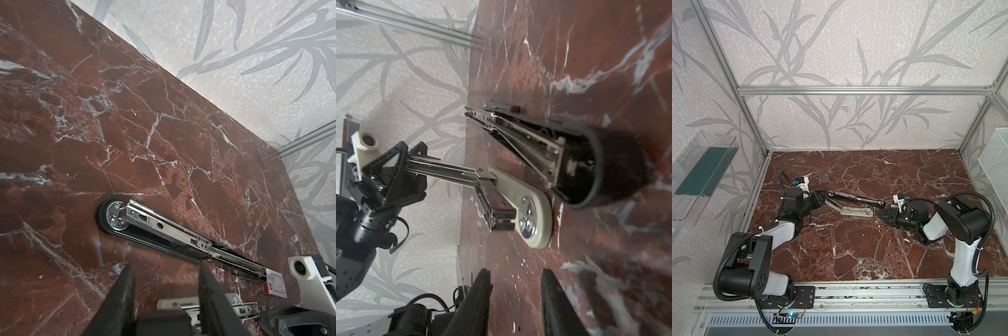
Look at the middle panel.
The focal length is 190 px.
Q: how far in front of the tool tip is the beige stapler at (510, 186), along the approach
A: I'd say 8.7 centimetres.
